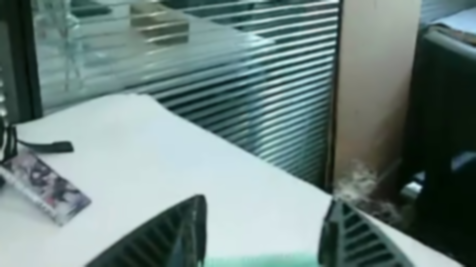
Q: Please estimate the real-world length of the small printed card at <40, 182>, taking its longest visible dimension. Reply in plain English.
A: It's 9.5 centimetres long.
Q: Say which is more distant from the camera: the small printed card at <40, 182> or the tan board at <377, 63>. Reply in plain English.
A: I think the tan board.
